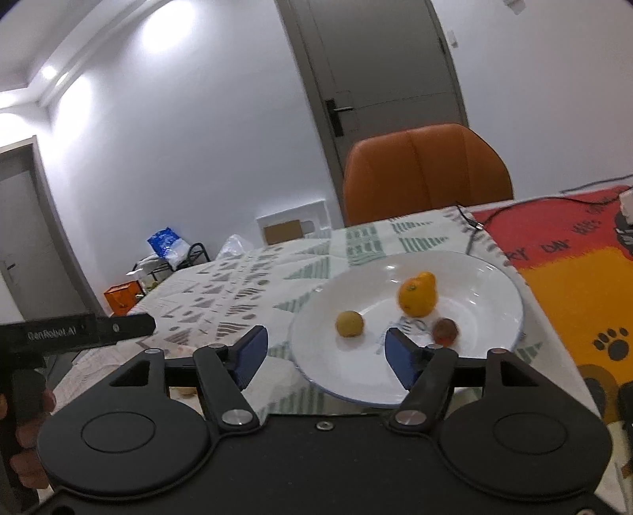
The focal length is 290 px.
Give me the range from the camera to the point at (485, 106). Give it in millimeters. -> 1192 mm.
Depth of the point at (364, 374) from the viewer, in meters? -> 0.238 m.
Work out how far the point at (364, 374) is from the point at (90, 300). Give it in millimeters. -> 2948 mm.
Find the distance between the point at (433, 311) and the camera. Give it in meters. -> 0.282 m.
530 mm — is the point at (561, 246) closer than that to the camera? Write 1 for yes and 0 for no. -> 1
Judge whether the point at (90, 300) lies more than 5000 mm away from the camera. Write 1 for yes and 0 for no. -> 0
